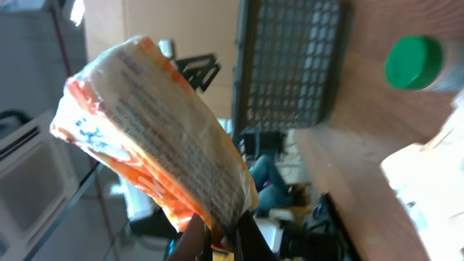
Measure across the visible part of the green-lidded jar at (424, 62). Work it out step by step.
Real span ≈ 6.1 cm
Endpoints: (423, 90), (426, 36)
Span in the image = √((426 − 423)² + (90 − 36)²) = 54 px
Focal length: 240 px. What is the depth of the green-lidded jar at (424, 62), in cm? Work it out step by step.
Depth = focal length × real span ÷ span in the image = 240 × 6.1 ÷ 54 = 27.1 cm
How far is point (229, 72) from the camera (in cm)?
100.8
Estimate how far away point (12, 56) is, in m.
2.81
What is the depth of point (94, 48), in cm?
103.9
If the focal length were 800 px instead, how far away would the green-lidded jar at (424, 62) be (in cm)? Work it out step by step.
Depth = focal length × real span ÷ span in the image = 800 × 6.1 ÷ 54 = 90.4 cm
